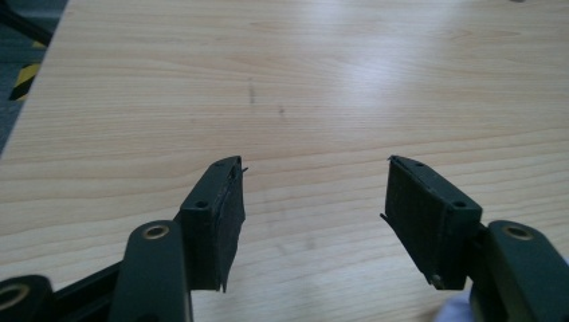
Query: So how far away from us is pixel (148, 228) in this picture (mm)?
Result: I'd estimate 67 millimetres.
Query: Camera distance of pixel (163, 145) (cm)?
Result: Its depth is about 18.4 centimetres.
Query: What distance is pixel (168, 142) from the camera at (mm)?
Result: 186 millimetres, roughly.
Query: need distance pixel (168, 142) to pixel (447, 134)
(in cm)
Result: Around 20.5 centimetres, point to point.
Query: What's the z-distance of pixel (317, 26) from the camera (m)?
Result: I'd estimate 0.290 metres.
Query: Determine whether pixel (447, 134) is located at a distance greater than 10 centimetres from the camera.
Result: yes
